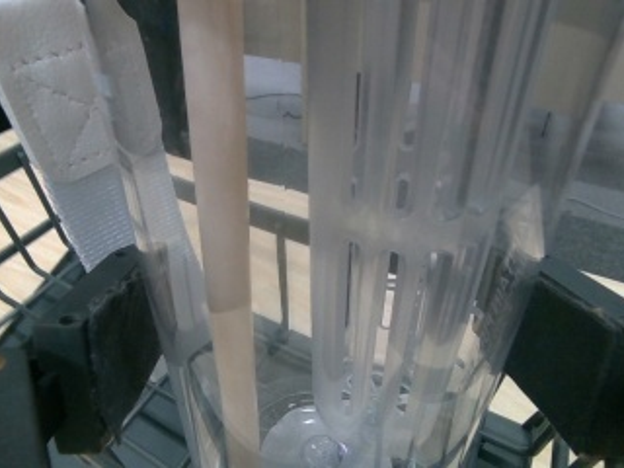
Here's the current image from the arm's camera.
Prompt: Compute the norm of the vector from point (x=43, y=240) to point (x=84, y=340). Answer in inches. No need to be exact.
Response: Around 11in, point to point.

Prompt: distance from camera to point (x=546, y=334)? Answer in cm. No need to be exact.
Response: Approximately 8cm.

